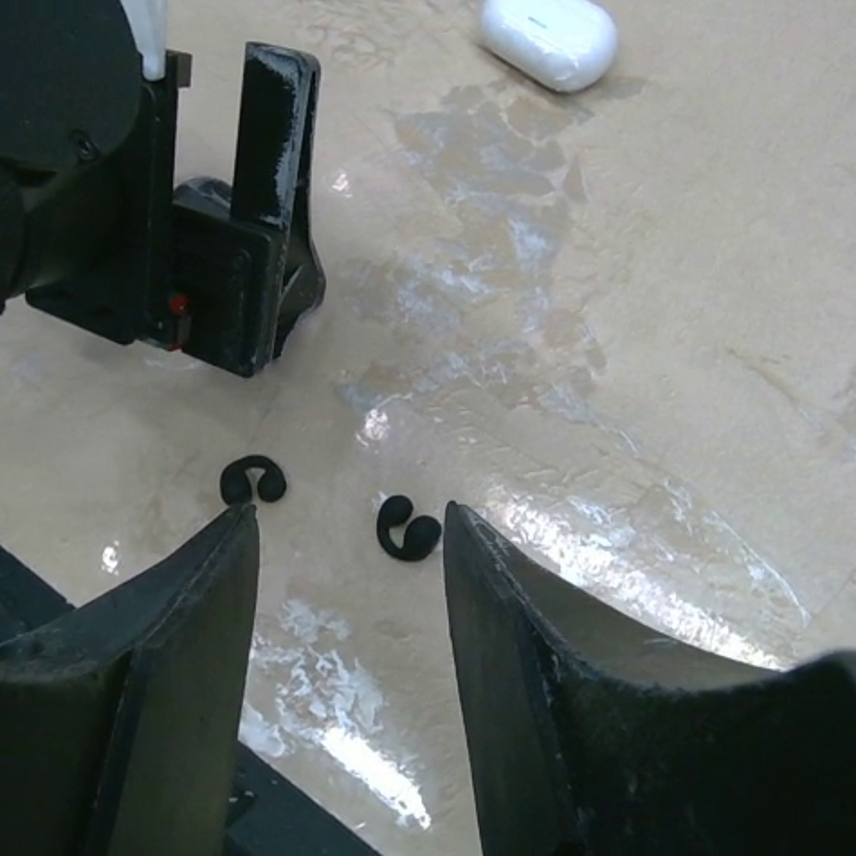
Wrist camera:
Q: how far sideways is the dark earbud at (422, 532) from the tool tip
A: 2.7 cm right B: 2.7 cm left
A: A
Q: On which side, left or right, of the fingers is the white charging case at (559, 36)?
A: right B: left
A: A
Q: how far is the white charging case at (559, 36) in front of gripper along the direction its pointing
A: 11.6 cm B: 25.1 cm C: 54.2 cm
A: B
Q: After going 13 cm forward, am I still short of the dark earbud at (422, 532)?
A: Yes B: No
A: B
